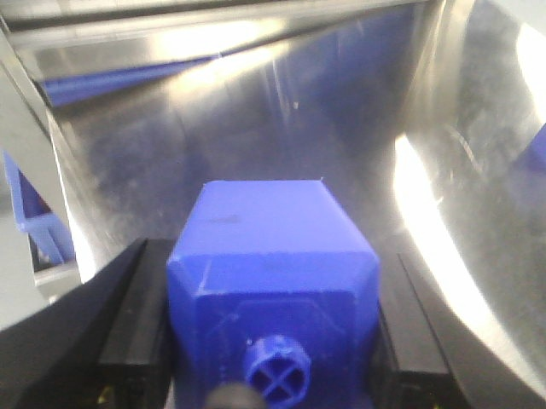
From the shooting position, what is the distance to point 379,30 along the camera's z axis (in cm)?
57.4

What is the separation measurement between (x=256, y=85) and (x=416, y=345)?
451 millimetres

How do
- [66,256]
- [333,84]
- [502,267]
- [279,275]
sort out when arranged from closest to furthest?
[279,275], [502,267], [333,84], [66,256]

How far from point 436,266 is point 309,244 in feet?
1.037

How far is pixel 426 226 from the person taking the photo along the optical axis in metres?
0.391

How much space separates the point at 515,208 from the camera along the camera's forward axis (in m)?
0.405

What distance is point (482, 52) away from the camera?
54.6 centimetres

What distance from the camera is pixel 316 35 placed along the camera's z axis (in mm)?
564

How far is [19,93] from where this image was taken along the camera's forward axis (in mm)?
436

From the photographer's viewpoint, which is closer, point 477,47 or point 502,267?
point 502,267

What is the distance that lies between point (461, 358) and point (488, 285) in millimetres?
328

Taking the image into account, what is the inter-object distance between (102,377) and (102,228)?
0.329 meters

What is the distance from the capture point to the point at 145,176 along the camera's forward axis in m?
0.419

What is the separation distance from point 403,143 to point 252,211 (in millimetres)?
376

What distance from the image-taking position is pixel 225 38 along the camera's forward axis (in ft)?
1.712

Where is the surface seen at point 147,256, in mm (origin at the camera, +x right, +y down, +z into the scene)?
(-29, 18, 108)

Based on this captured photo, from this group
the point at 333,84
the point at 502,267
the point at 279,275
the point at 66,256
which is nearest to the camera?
the point at 279,275

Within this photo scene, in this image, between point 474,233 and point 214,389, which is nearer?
point 214,389

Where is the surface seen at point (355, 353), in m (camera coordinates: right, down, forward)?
(0.018, 0.033, 0.085)

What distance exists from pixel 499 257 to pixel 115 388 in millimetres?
379

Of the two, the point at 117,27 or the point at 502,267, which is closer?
the point at 502,267

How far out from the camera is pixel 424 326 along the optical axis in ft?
0.277

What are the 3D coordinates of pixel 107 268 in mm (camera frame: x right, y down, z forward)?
(-36, 19, 98)
